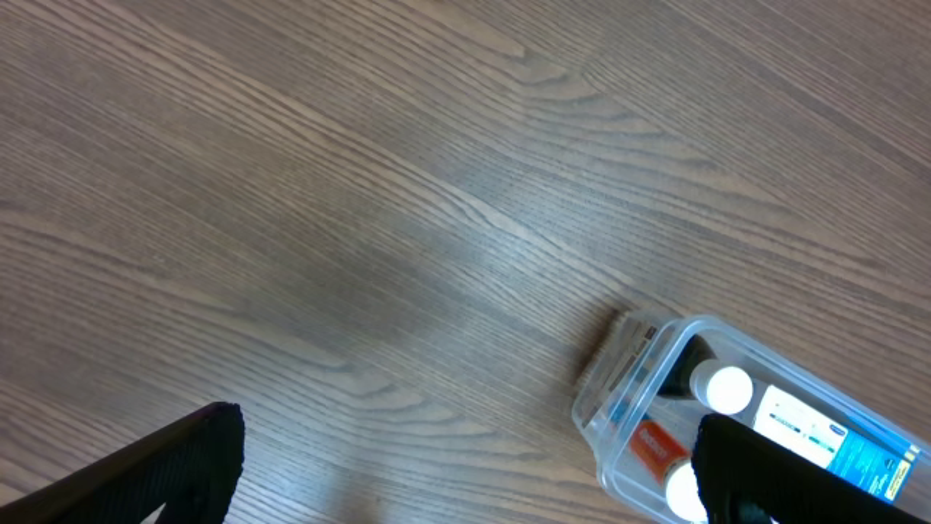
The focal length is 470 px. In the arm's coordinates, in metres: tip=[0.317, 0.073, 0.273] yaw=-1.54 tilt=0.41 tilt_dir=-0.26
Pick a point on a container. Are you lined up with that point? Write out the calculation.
Container: at (618, 401)
Where the gripper would land: (420, 284)
Gap right in the image ≈ 0.133 m
Gap up in the image ≈ -0.072 m
Image right, in the arm's axes = (cos(yaw), sin(yaw)) = (cos(-1.54), sin(-1.54)) = (0.031, -1.000)
Image up, in the arm's axes = (-sin(yaw), cos(yaw)) = (1.000, 0.031)
Move = gap right × image right + gap up × image up = 0.133 × (0.031, -1.000) + (-0.072) × (1.000, 0.031) = (-0.068, -0.135) m
Target = tip + move = (0.317, 0.073) + (-0.068, -0.135) = (0.249, -0.062) m
Distance to move = √((-0.068)² + (-0.135)²) = 0.151 m
Lined up (within 0.02 m)? 0.151 ≥ 0.02, so no
